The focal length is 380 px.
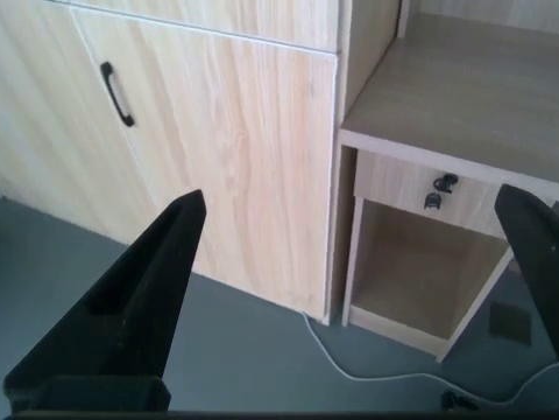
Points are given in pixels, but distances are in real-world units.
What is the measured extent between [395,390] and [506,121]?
30.15 inches

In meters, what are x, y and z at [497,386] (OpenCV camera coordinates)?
(0.595, 0.481, 0.968)

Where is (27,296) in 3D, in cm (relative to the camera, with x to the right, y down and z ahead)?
(-81.1, 28.2, 128.9)

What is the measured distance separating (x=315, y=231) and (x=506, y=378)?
2.352 feet

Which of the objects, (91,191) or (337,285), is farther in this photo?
(91,191)

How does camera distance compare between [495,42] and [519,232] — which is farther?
[495,42]

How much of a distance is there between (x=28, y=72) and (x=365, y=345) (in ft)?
3.447

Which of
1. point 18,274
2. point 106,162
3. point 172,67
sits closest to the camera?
point 172,67

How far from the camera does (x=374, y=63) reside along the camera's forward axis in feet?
2.152

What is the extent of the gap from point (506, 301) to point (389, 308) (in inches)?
15.91

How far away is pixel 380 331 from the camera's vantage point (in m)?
1.075

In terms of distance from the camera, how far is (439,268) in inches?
42.05

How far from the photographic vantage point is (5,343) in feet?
3.913

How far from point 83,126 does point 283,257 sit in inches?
21.14

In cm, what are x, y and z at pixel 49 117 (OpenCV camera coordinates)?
(-52.7, -21.3, 92.2)

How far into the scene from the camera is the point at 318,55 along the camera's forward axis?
0.500 metres

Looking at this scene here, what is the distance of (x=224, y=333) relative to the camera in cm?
114.4

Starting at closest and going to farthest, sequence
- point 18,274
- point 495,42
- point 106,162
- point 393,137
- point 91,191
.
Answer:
point 393,137
point 495,42
point 106,162
point 91,191
point 18,274

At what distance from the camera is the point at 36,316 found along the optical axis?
48.78 inches

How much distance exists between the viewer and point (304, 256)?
0.865 meters

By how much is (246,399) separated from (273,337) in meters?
0.180

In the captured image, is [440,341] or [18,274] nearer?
[440,341]

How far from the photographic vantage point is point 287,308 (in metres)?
1.174
